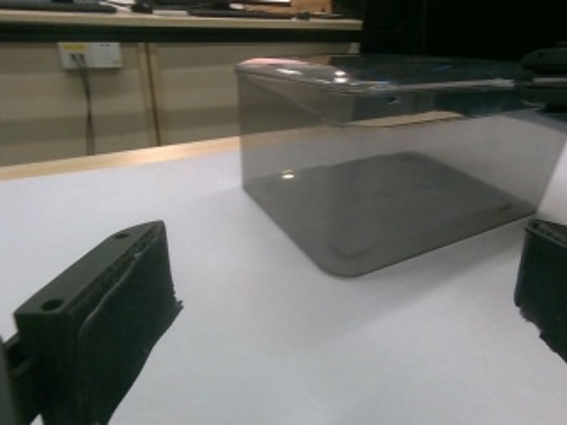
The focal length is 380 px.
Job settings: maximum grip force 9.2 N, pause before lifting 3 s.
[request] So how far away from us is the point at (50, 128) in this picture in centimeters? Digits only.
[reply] 127.6
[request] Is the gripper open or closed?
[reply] The gripper is open, with its two fingers far apart.
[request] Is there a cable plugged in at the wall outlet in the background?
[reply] Yes, there is.
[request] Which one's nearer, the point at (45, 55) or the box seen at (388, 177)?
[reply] box seen at (388, 177)
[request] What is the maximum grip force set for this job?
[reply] 9.2 N
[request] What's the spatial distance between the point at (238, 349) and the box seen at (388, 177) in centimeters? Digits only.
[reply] 11.7
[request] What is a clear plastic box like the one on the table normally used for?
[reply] It is normally used for storing or holding things while keeping them visible.
